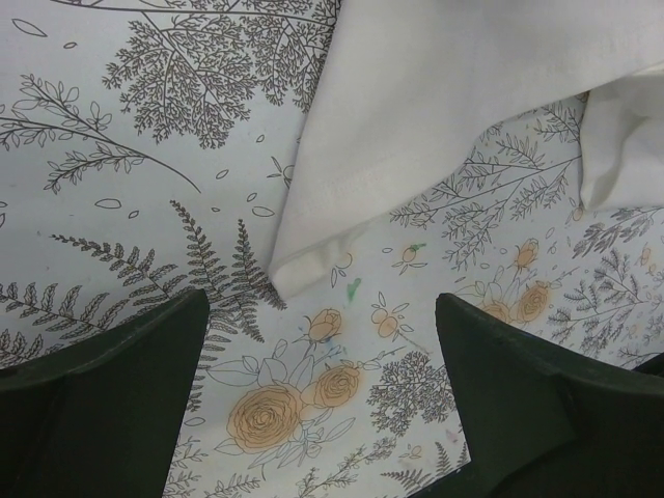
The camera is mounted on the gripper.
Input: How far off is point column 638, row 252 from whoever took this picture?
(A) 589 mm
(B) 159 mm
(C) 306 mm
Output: C
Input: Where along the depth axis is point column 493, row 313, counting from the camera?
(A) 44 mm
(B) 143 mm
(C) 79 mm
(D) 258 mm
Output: D
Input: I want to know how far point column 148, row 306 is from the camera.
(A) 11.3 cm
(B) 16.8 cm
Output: B
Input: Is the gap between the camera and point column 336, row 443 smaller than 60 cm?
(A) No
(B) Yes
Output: B
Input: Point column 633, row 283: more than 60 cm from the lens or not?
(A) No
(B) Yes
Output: A
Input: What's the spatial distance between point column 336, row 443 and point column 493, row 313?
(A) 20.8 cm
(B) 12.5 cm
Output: B
